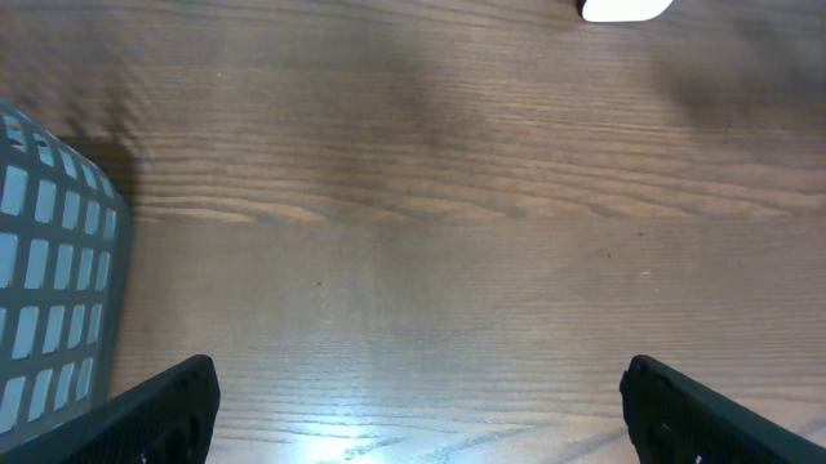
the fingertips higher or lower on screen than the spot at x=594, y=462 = higher
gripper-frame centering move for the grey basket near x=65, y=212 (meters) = left by 0.210, then down by 0.025
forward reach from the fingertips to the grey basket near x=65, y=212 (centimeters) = 15.7
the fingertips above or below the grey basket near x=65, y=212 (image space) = below
